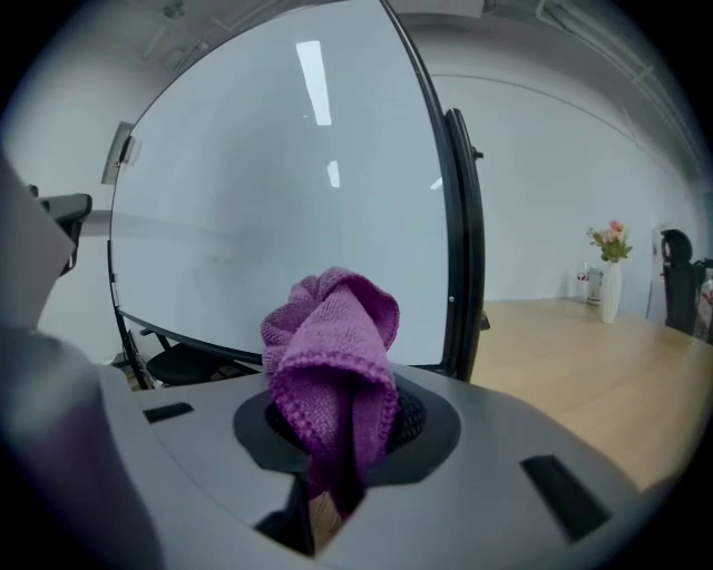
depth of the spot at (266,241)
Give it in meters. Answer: 0.202 m
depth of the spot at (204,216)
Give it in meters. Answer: 0.217 m
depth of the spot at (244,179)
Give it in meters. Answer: 0.197 m
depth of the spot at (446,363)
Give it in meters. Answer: 0.178 m
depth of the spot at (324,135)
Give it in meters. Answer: 0.171 m
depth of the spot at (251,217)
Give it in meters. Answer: 0.202 m
